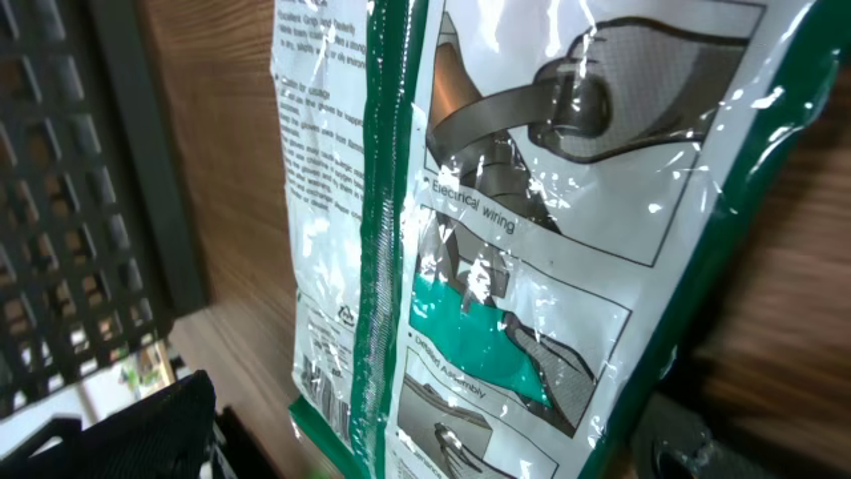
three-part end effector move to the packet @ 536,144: 2.1 centimetres right, 5.4 centimetres up, 0.8 centimetres forward.
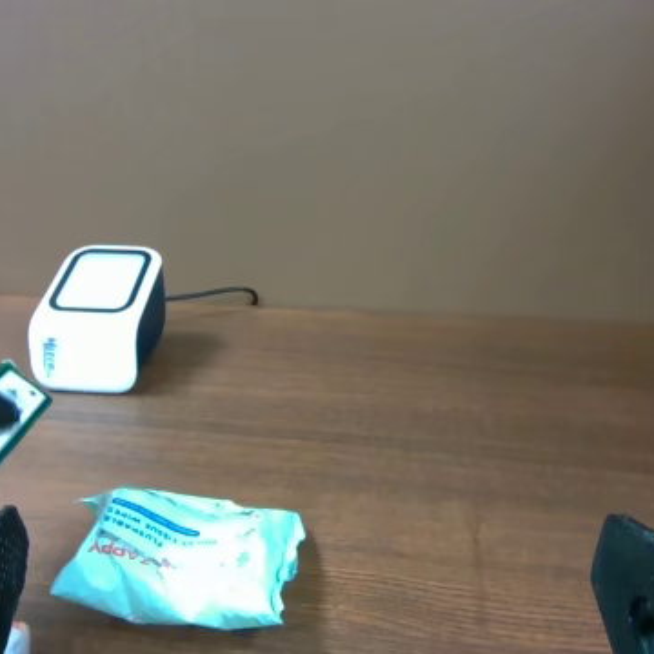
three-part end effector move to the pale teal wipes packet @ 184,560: 6.3 centimetres left, 15.3 centimetres down, 14.1 centimetres forward.
